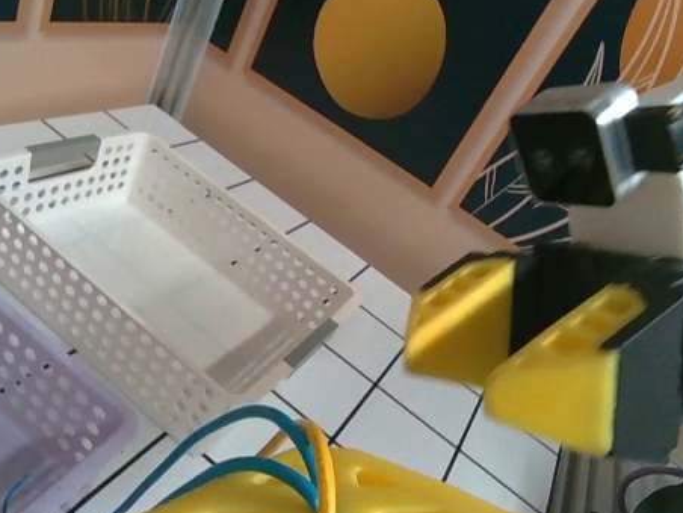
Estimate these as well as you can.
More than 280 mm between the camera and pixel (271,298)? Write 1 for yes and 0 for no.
1
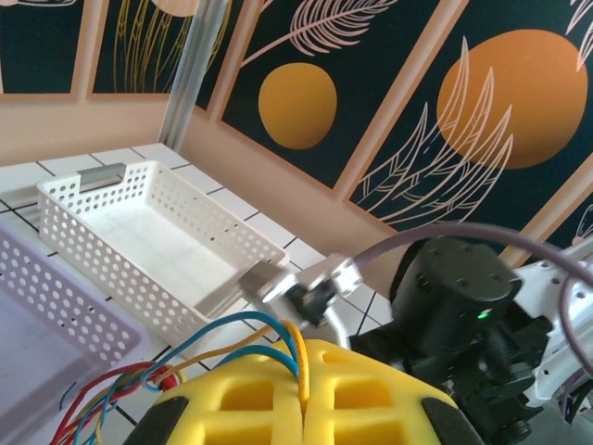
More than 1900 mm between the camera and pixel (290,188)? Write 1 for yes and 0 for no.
0
